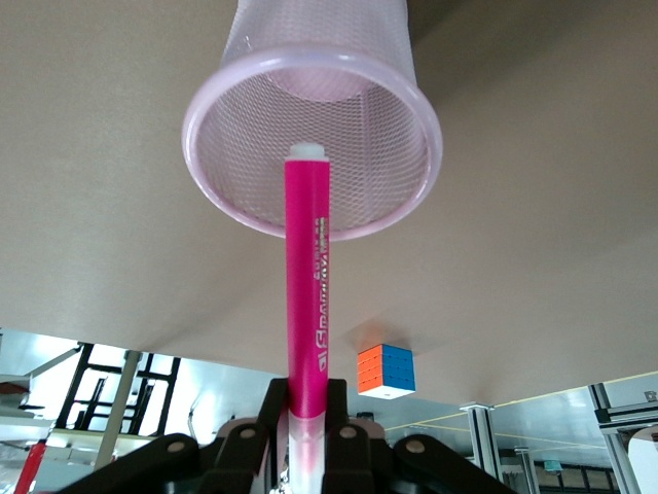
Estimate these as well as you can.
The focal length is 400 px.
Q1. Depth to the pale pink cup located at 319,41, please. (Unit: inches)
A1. 3.9 inches

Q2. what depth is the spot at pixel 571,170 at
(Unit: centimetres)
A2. 27.0 centimetres

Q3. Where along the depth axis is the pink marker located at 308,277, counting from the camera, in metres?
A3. 0.124 metres

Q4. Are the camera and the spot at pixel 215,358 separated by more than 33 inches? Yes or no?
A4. No

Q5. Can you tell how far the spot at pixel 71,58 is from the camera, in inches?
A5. 8.0 inches

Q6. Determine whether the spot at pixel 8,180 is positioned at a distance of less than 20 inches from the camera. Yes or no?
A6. Yes

